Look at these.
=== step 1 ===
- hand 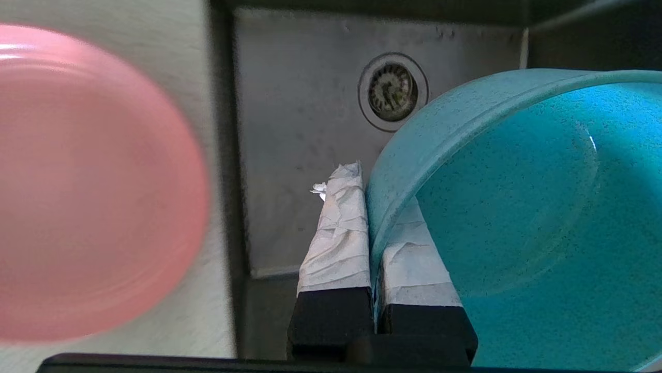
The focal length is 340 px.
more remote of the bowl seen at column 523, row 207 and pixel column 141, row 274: pixel column 141, row 274
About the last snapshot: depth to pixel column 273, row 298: 45.2 cm
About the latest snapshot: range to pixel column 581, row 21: 46.3 cm
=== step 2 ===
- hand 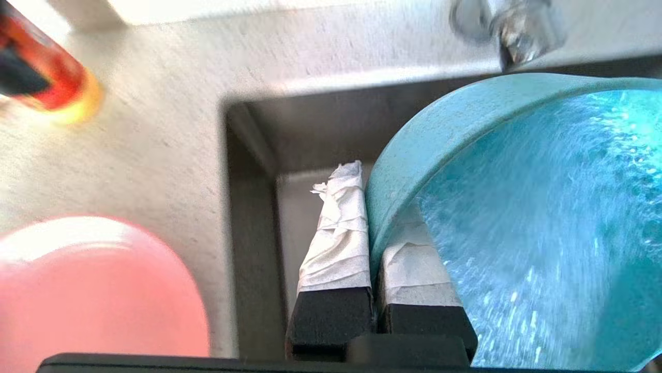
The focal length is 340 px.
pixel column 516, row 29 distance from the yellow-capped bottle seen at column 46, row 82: 34.9 cm
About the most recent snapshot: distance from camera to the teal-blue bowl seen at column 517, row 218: 13.2 cm
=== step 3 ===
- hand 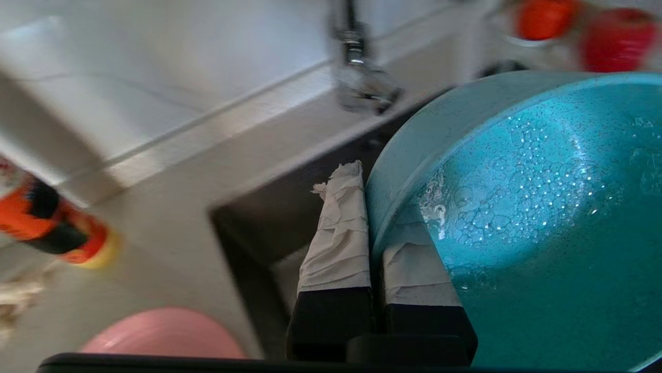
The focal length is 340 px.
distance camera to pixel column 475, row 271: 15.6 cm
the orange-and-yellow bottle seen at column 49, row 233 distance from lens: 31.6 cm
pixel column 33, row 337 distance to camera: 35.2 cm
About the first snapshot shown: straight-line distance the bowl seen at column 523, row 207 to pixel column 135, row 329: 28.4 cm
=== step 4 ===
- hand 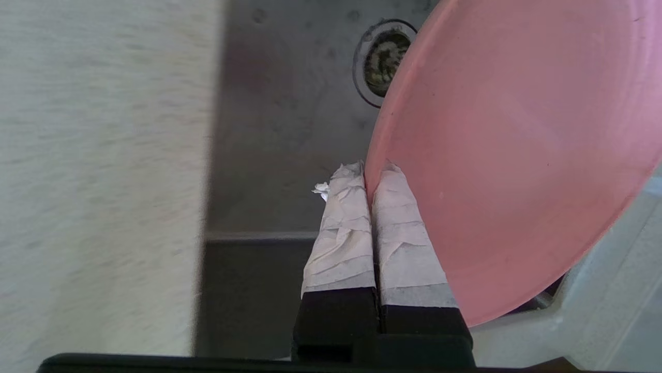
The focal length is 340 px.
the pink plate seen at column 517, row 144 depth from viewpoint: 18.2 cm
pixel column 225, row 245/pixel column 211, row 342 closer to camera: pixel column 211, row 342
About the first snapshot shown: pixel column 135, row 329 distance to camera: 26.2 cm
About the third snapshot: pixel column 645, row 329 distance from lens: 11.7 cm
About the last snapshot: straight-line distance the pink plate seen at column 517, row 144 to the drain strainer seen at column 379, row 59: 33.0 cm
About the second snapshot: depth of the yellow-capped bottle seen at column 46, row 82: 24.6 cm
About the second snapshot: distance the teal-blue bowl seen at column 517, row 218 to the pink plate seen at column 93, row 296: 29.1 cm
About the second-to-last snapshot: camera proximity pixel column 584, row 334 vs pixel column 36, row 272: pixel column 584, row 334
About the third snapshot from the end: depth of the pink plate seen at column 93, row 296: 25.2 cm
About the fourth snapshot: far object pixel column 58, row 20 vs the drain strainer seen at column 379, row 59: the drain strainer seen at column 379, row 59
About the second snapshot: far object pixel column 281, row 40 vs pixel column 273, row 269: pixel column 273, row 269
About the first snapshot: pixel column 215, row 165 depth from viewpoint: 26.1 cm
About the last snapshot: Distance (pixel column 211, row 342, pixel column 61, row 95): 25.2 cm
